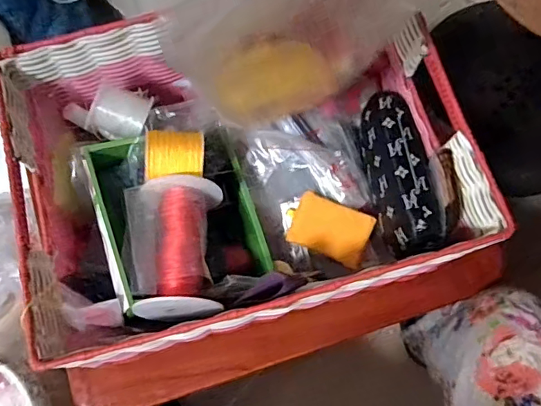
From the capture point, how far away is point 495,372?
0.43m

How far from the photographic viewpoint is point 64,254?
16.74 inches

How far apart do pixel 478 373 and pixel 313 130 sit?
0.844ft

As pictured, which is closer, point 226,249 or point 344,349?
point 226,249

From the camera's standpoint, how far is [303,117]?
1.505 feet

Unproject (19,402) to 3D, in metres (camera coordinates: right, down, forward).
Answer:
(-0.345, 0.273, 0.664)

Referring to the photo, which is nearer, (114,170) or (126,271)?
(126,271)

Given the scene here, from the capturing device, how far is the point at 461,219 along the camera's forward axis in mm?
404

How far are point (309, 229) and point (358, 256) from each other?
1.94 inches

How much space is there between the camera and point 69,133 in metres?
0.47

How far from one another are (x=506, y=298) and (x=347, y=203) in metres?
0.17

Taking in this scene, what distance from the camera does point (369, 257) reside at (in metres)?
0.47

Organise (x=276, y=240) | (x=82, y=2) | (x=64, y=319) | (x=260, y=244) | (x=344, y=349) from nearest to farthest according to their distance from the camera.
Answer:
(x=64, y=319), (x=260, y=244), (x=276, y=240), (x=82, y=2), (x=344, y=349)

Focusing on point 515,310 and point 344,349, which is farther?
point 344,349

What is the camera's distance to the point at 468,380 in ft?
1.46

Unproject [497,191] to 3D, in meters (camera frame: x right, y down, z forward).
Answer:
(0.162, -0.008, 0.365)

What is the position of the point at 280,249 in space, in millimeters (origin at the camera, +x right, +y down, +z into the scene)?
(9, 43, 465)

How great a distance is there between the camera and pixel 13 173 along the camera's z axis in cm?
36.8

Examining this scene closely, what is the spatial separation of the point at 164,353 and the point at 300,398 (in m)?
0.50

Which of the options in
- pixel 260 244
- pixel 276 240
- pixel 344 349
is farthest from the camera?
pixel 344 349

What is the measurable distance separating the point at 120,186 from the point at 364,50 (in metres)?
0.25

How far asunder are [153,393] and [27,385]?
27.1 cm

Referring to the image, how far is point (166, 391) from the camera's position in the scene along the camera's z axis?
0.47 meters
